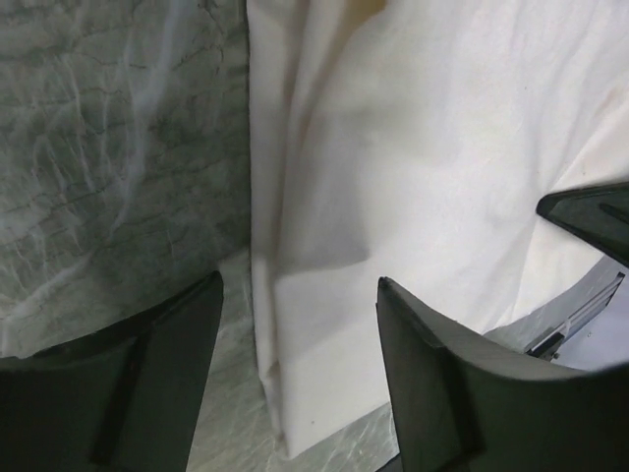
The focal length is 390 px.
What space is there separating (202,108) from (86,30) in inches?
1.34

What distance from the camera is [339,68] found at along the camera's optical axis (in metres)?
0.123

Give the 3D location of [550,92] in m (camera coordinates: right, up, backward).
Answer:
(0.116, 0.071, -0.186)

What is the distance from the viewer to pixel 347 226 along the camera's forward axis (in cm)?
15.2

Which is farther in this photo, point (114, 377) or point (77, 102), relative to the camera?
point (77, 102)

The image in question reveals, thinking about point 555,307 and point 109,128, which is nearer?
point 109,128

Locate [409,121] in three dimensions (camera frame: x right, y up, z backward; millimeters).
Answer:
(35, 43, -141)

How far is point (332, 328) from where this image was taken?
7.10 inches

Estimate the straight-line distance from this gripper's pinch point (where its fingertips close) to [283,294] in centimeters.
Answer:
1.1

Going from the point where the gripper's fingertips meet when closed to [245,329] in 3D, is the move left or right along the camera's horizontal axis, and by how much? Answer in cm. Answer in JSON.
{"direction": "left", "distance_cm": 2.5}

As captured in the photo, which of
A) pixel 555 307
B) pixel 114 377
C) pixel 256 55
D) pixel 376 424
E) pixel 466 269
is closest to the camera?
pixel 114 377

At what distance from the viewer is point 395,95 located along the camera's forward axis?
133 millimetres

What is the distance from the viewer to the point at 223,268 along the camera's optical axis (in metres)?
0.151

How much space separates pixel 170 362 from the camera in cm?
9.9

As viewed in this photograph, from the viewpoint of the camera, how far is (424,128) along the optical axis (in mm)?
146

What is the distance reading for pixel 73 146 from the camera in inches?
3.98

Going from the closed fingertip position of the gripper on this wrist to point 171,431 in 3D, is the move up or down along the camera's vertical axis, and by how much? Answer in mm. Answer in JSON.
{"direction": "down", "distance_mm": 33}

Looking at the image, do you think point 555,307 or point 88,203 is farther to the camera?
point 555,307

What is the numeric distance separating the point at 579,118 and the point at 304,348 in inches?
7.74

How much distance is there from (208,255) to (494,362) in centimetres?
10.4

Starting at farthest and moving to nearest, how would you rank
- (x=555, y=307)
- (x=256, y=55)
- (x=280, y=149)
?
(x=555, y=307) > (x=280, y=149) > (x=256, y=55)

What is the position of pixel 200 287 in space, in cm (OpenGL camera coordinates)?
(-3.7, -1.6, -12.7)

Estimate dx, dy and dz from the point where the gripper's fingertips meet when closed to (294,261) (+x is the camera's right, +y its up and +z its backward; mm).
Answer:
(-1, 9, 0)

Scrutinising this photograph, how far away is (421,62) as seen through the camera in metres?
0.130

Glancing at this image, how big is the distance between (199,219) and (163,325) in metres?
0.048

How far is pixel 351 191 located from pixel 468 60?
66 mm
